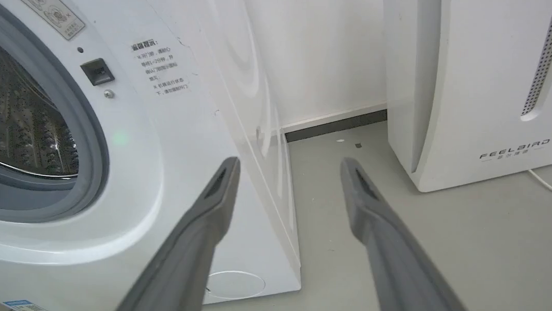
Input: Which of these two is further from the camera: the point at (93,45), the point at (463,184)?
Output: As for the point at (93,45) and the point at (463,184), the farther away is the point at (463,184).
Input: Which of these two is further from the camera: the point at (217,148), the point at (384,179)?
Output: As for the point at (217,148) and the point at (384,179), the farther away is the point at (384,179).
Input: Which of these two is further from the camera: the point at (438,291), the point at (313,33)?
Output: As for the point at (438,291) and the point at (313,33), the farther away is the point at (313,33).
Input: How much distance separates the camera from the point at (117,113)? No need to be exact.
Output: As far as I can tell, the point at (117,113) is 268 mm from the camera.
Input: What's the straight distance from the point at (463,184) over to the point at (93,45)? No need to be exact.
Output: The direct distance between the point at (463,184) and the point at (93,45) works out to 717 mm.
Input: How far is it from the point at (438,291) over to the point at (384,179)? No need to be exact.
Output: In the real scene, the point at (438,291) and the point at (384,179) are separated by 648 mm, point to point.
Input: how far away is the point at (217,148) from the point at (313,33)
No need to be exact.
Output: Between the point at (313,33) and the point at (217,148), the distance is 556 mm.
